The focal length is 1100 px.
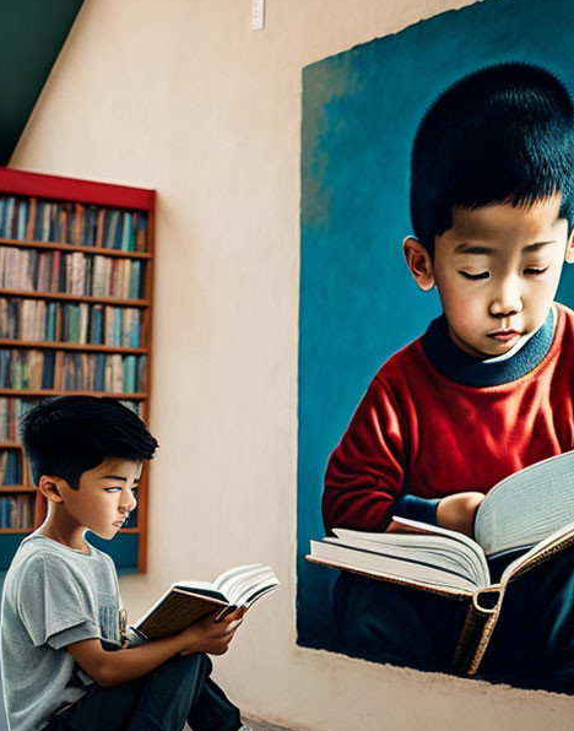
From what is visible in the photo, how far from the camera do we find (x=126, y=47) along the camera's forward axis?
536cm

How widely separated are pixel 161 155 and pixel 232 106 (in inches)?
33.9

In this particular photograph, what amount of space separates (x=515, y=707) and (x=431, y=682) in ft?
0.89

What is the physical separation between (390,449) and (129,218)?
2961 mm

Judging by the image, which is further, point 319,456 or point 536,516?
point 319,456

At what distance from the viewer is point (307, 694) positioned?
10.6 feet

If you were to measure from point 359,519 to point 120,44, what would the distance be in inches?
131

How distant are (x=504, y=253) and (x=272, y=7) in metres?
1.39

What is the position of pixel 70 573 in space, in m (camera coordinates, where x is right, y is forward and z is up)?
(-0.47, 2.41, -0.45)

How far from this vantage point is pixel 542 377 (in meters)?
2.69

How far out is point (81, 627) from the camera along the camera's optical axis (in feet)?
7.76

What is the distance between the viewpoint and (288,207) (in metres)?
3.47

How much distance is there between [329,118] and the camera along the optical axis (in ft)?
10.9

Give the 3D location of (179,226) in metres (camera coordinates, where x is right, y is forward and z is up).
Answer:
(-0.42, 4.28, 0.54)

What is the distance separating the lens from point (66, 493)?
2480mm

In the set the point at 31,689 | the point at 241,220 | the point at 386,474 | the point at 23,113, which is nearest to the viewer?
the point at 31,689

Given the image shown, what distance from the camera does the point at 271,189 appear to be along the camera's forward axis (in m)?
3.57

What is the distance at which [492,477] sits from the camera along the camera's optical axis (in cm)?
276

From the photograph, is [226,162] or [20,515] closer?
[226,162]

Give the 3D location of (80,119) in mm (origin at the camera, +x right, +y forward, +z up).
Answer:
(-1148, 6172, 1368)

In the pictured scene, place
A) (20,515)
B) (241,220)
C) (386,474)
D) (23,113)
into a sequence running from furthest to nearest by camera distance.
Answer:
(23,113)
(20,515)
(241,220)
(386,474)

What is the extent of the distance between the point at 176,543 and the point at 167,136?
5.47 ft

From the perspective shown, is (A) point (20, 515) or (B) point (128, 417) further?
(A) point (20, 515)
